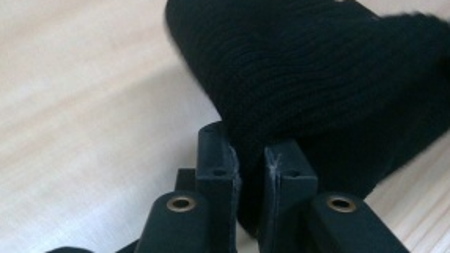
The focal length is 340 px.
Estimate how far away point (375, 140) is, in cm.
10.0
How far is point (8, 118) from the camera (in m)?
0.161
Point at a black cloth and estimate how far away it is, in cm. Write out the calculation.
Location: (318, 73)
Edge pixels: (217, 109), (447, 24)
Apparent size = √((447 − 217)² + (109 − 24)²) = 245 px
Real size ≈ 7.0 cm
Distance from the camera = focal length × real size / apparent size = 340 × 7.0 / 245 = 9.7 cm
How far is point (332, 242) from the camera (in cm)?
6.2
